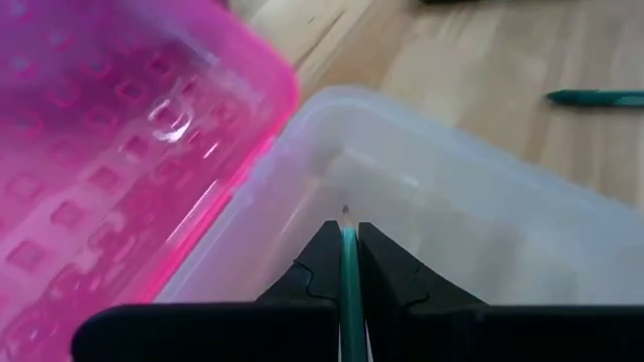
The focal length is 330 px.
Question: How far left or right of the fingertips is the green pen at <569, 97> in cm? Round it.
Answer: Right 12 cm.

Question: In the camera's picture, would you move the gripper up or down to point at the green pen at <569, 97>?
Answer: Up.

Question: Is the green pen at <569, 97> beyond where the jaws end up after a 20 cm advance along their pointing direction?
Answer: No.

